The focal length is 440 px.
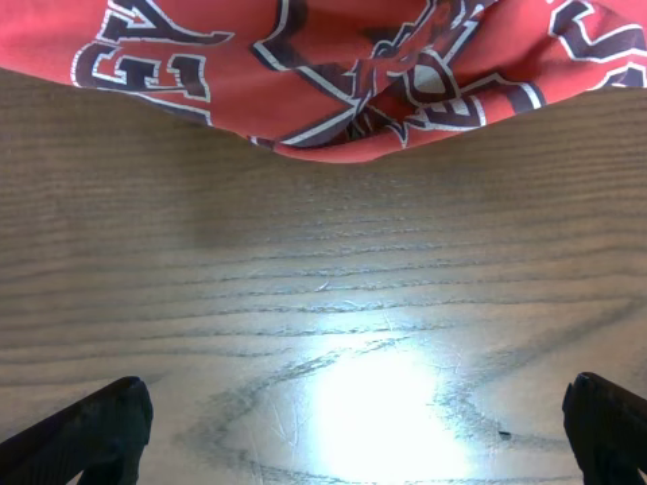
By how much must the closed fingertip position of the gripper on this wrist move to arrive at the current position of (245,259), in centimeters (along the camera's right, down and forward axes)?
(-3.8, -2.7, 8.7)

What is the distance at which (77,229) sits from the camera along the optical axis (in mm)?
179

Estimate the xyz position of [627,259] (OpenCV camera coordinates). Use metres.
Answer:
(0.135, 0.007, 0.183)

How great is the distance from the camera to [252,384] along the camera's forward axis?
0.191 meters

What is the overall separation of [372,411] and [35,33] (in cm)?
18.8

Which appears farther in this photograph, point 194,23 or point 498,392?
point 498,392

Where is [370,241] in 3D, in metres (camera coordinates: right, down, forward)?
(0.020, 0.000, 0.181)

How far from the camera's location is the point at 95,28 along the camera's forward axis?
0.149 metres

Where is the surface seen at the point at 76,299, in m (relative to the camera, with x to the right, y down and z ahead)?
(-0.099, 0.023, 0.184)

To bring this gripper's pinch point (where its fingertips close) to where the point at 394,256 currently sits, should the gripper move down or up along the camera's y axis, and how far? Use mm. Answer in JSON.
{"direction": "up", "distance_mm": 28}

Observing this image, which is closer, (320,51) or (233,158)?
(320,51)

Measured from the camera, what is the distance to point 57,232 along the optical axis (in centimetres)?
17.9

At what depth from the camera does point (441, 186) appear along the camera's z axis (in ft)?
0.581

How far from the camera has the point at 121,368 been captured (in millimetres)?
189

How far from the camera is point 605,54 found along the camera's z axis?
0.481 ft

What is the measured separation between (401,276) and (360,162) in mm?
51

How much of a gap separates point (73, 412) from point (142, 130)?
0.123 m

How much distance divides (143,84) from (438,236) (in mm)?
122

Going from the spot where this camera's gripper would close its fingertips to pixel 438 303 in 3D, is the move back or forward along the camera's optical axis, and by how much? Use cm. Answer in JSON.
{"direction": "forward", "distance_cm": 9.0}

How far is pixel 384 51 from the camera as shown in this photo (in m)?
0.145

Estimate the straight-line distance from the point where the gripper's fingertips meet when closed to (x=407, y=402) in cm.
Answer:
10.9

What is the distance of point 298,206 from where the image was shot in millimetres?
178

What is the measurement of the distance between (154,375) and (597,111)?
0.708 feet

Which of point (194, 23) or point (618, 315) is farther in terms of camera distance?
point (618, 315)

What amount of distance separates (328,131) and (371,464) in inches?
5.82

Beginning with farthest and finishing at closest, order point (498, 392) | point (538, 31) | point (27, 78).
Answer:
1. point (498, 392)
2. point (27, 78)
3. point (538, 31)

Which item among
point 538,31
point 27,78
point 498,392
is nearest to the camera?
point 538,31
